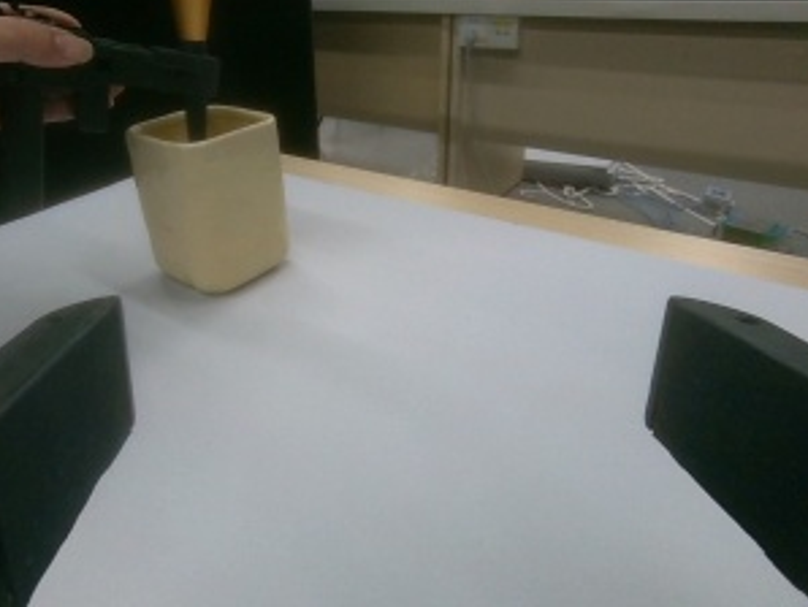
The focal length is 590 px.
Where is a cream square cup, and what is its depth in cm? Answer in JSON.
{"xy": [212, 193], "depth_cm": 37.1}
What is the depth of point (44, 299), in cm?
42.1
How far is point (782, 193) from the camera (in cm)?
189.0
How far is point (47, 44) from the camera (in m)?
0.30
